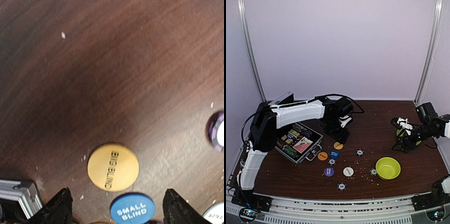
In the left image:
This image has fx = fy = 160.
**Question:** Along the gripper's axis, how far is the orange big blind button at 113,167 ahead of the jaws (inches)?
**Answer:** 1.8 in from the fingertips.

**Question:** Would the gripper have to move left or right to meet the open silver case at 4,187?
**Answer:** Left, judging by the image.

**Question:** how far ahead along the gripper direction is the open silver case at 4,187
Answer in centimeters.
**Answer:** Roughly 2.1 cm ahead of the tips.

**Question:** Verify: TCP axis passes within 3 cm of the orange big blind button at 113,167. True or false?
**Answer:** true

